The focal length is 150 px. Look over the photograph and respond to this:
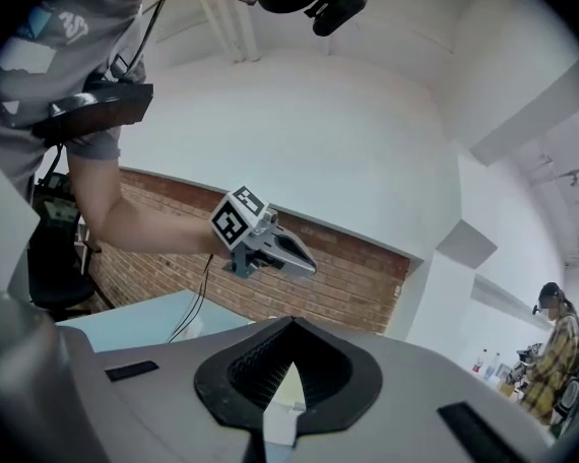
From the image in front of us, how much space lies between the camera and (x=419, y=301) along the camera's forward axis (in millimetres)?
590

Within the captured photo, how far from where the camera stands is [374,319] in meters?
0.76

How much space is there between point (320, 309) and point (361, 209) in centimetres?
58.6

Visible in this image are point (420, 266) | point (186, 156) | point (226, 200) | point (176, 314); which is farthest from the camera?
point (186, 156)

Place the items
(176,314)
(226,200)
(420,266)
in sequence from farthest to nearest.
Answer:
(420,266)
(176,314)
(226,200)

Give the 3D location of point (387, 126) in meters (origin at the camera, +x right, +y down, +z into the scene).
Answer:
(0.616, -0.685, 0.784)

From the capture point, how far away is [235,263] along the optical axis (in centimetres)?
25.4

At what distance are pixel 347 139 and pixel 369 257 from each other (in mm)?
691

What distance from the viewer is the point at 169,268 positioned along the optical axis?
35.70 inches

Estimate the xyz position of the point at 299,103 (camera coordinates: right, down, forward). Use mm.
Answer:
(58, -855, 866)

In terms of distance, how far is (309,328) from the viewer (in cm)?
9.0

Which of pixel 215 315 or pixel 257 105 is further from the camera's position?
pixel 257 105

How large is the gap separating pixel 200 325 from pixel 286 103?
4.248ft

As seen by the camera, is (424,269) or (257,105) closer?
(424,269)

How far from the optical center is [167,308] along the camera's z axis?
585 millimetres

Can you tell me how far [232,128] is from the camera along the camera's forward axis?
87.9 cm

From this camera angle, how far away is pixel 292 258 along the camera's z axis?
25.2 cm

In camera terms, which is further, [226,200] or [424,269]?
[424,269]

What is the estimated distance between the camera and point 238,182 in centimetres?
80.5

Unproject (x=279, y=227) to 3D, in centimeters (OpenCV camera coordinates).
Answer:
(-1.9, -0.7, 30.4)

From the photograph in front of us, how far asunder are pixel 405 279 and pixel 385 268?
0.520 ft

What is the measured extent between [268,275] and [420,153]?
47.34 inches

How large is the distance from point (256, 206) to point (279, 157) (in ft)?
2.17
